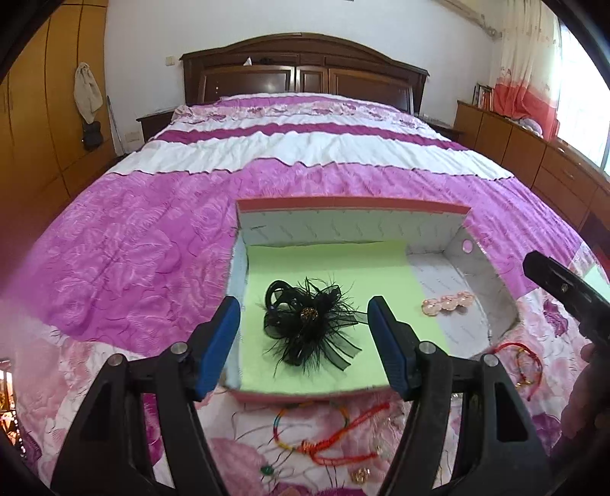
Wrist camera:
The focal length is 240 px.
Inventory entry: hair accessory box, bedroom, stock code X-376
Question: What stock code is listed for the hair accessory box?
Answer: X-376

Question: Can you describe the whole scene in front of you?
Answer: You are in a bedroom, facing a bed with a dark wooden headboard and a purple, white and floral cover. An open box on the bed holds a black frilly hair accessory and a small pink hair clip, with red cord jewellery lying nearby. Wooden cabinets stand along the sides of the room, and there is a bright window with a curtain on the right.

Question: Figure out whether the shallow box at (355, 208) or the surface at (323, 304) is nearer the camera. Tell me briefly.
Answer: The surface at (323, 304), by the look of it.

Question: Find how much deeper the green liner at (343, 267) is than the black feathered hair flower at (305, 324) in this image. Answer in a sentence.
Answer: My estimate is 9.1 centimetres.

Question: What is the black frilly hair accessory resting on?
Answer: It is resting on the light green sheet inside the open box.

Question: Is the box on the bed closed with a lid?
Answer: No, it is open.

